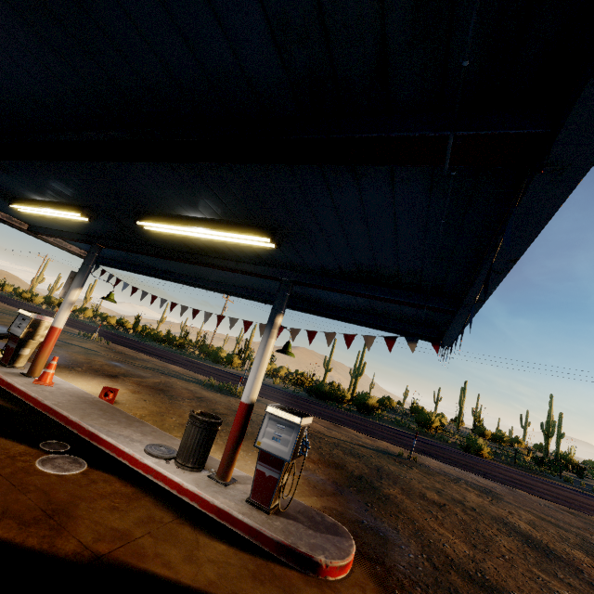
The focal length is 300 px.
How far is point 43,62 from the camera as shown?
2621 millimetres

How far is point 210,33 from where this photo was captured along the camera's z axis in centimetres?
192

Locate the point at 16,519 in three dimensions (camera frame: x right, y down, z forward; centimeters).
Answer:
(-310, 245, 328)

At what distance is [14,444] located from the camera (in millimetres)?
4754

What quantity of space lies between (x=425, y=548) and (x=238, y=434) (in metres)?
4.04

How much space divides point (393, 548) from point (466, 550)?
1761 mm

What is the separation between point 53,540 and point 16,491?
1085mm

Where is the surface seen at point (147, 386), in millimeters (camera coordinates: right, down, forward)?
(-5701, 3407, 11297)

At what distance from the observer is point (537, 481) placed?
52.7 ft

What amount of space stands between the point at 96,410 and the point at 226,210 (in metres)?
5.83

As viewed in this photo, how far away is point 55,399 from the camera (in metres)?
6.70

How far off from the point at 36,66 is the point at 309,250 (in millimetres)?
3586

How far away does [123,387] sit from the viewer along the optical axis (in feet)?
33.2

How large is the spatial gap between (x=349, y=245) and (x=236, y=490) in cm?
453

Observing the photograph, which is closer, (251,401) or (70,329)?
(251,401)

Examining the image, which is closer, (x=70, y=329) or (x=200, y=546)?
(x=200, y=546)

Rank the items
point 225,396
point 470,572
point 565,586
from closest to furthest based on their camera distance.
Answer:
point 470,572
point 565,586
point 225,396

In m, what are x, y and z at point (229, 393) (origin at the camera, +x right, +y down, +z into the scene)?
(-3.42, 4.88, 15.09)

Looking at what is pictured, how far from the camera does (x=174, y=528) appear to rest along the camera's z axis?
396cm

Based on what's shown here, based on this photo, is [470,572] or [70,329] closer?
[470,572]

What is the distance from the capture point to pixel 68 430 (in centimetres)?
585

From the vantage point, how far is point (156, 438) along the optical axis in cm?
630

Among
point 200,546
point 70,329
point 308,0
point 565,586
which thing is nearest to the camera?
point 308,0
